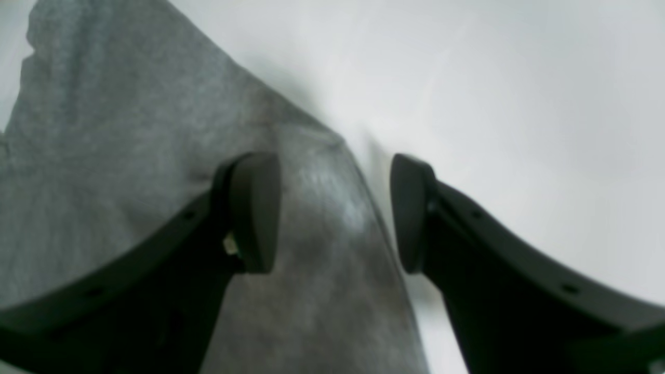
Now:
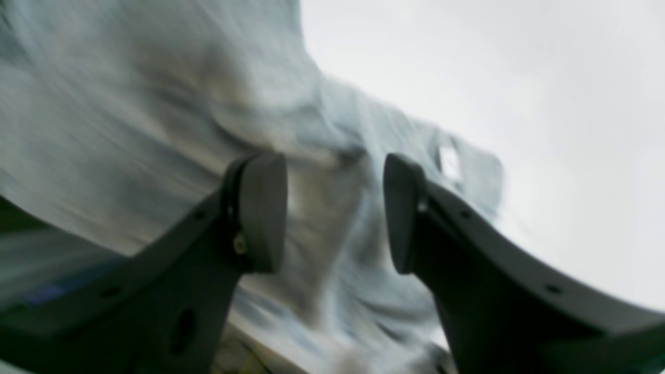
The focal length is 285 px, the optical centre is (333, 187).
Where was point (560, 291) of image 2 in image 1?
on the gripper
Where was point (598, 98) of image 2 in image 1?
out of view
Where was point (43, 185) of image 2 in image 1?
out of view
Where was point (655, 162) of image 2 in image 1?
out of view
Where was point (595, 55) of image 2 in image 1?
out of view
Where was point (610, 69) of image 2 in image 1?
out of view
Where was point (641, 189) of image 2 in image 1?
out of view
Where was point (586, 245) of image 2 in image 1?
out of view
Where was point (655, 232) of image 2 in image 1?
out of view
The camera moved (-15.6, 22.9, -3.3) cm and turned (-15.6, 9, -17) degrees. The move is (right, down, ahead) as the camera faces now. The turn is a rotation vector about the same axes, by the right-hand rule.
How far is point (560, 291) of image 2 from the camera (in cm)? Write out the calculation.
Same point in image 1: it moves with the camera, so can't triangulate
Estimated depth ≈ 5.1 cm
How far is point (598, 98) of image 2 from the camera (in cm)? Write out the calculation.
Same point in image 1: out of view, so can't triangulate
Estimated depth ≈ 19.1 cm
